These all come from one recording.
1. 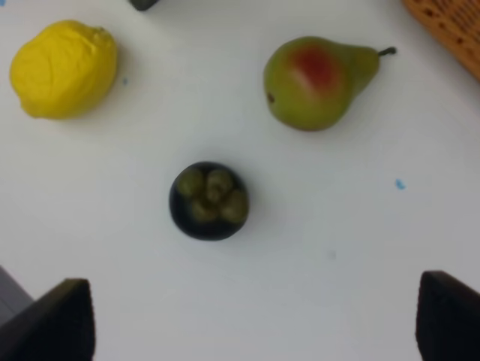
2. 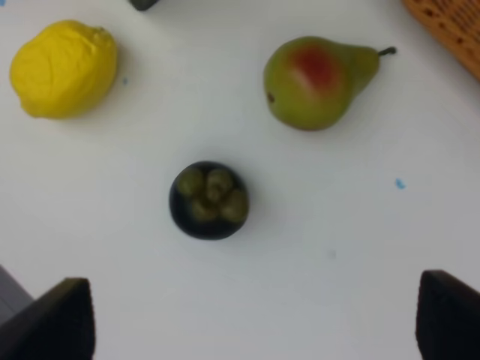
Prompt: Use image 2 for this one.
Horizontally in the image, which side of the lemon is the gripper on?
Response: right

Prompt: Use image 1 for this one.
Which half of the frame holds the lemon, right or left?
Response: left

